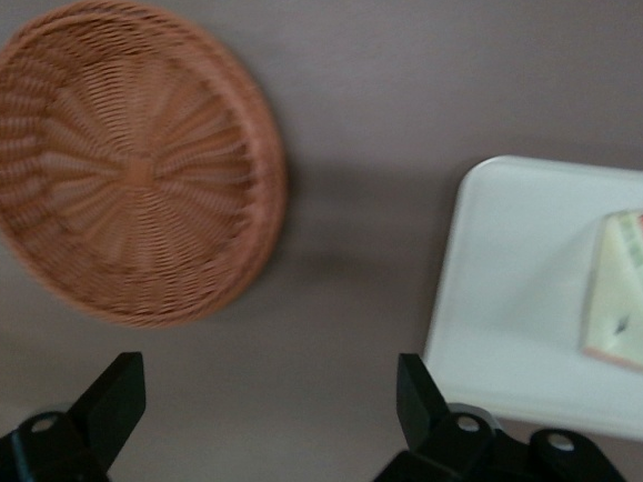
Q: To pick up the basket, how wide is it across?
A: approximately 29.1 centimeters
